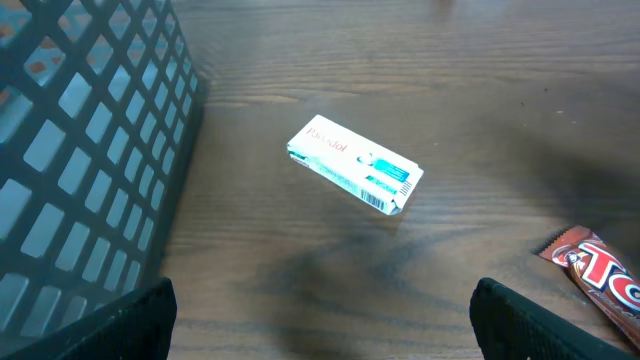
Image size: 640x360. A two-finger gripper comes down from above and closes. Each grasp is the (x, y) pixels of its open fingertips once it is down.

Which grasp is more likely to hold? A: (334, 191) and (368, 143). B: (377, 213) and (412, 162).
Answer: A

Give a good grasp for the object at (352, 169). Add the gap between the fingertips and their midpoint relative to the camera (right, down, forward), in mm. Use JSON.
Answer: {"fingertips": [[335, 201], [392, 148]], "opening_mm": 85, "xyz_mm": [41, -7, 324]}

